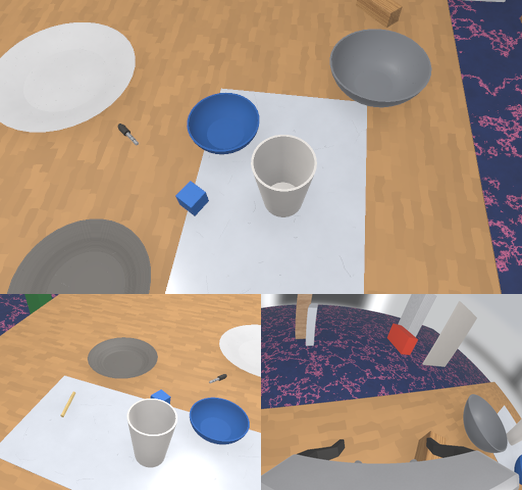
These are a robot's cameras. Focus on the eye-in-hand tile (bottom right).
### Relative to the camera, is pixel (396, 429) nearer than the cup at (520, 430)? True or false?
true

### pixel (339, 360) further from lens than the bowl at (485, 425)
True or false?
true

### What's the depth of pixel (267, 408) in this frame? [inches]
5.2 in

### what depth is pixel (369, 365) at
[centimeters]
154.2 cm

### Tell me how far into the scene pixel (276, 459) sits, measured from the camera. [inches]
3.9 in

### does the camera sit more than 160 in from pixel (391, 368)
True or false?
false

